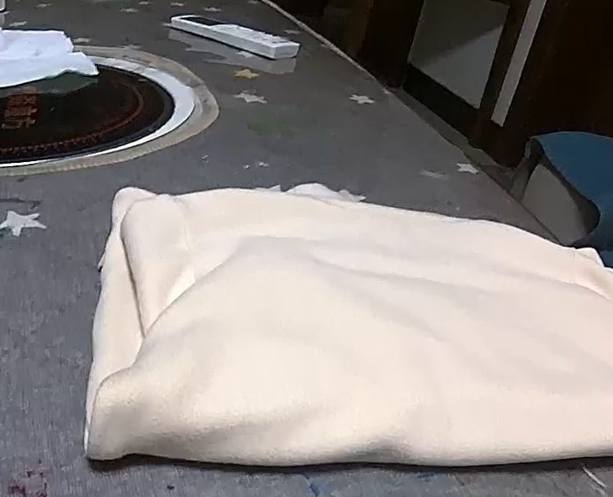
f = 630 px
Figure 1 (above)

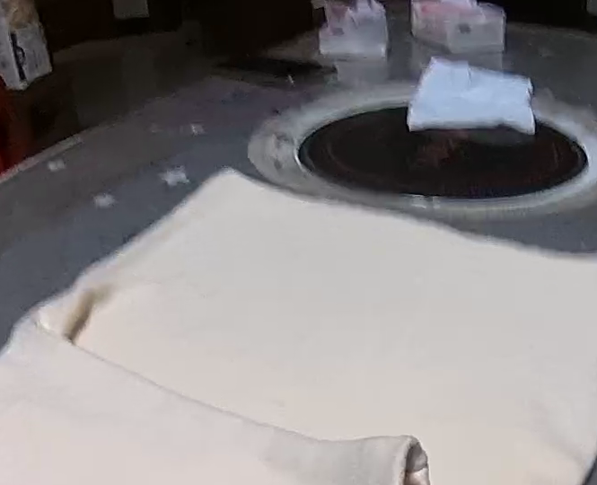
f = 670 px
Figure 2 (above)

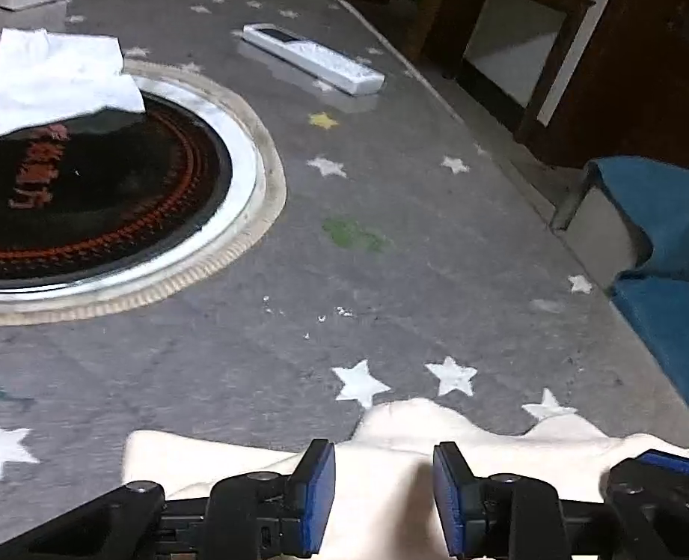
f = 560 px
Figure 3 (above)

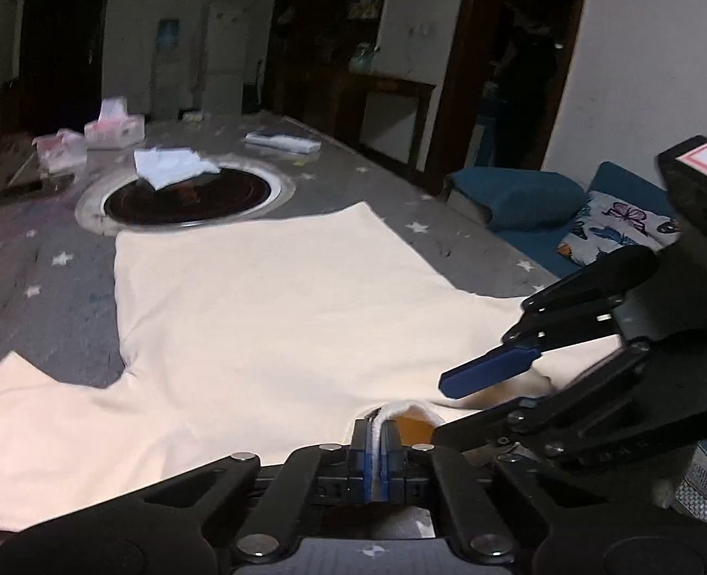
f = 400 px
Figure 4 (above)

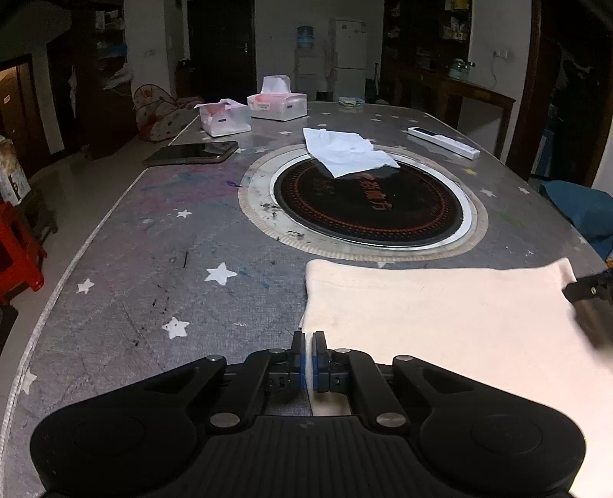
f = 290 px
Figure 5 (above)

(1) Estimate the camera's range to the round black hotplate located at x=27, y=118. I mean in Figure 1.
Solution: 42.9 cm
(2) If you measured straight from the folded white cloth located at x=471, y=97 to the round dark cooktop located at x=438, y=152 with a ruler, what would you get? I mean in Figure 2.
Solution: 13.8 cm
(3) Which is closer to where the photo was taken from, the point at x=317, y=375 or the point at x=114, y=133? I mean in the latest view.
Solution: the point at x=317, y=375
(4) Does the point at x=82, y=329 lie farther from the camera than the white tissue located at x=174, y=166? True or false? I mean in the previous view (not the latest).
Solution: false
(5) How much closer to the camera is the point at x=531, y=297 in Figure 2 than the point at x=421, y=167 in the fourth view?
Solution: 237.4 cm
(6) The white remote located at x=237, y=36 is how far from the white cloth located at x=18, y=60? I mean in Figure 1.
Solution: 23.3 cm
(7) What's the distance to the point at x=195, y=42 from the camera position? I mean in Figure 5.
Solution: 304.9 cm
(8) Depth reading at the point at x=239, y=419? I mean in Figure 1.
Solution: 18.8 cm
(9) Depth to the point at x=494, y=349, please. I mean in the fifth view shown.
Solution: 16.0 cm
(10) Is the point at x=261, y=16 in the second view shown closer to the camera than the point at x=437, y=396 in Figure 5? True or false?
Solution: false
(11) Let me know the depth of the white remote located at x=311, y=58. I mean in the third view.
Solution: 49.3 cm
